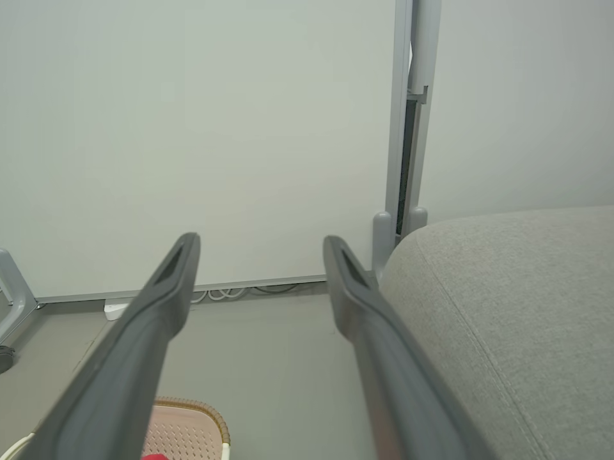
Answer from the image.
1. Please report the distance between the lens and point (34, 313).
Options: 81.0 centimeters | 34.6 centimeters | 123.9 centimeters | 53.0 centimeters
81.0 centimeters
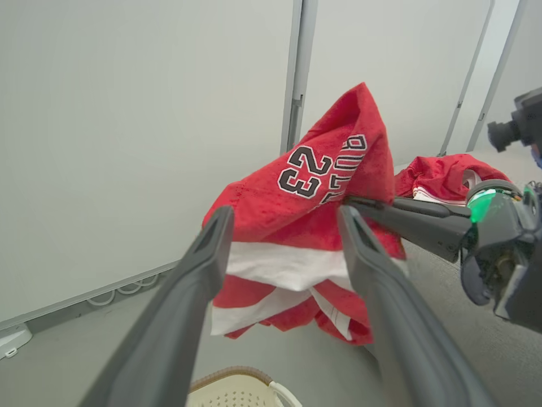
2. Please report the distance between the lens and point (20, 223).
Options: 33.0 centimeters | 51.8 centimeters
51.8 centimeters
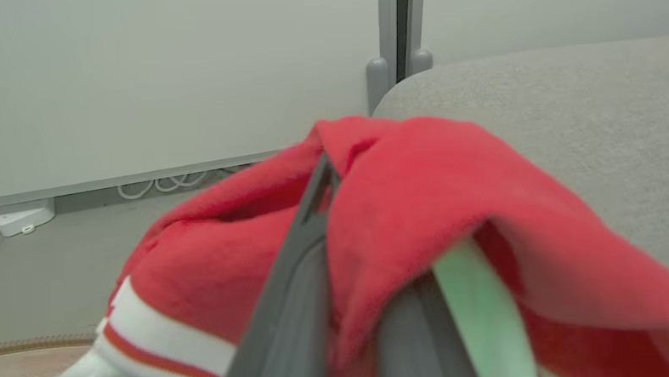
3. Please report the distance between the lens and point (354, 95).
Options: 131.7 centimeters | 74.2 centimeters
74.2 centimeters
